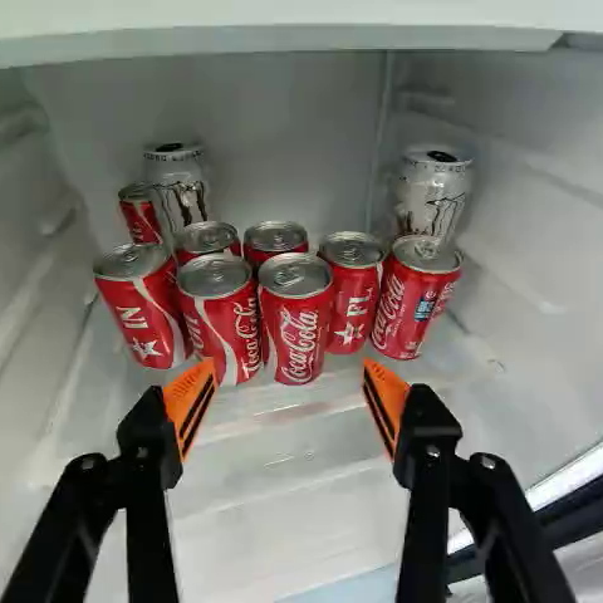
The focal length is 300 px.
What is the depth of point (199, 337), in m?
0.22
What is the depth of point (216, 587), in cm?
43.1
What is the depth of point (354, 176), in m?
0.41
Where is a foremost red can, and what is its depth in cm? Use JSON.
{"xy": [136, 277], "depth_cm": 21.2}
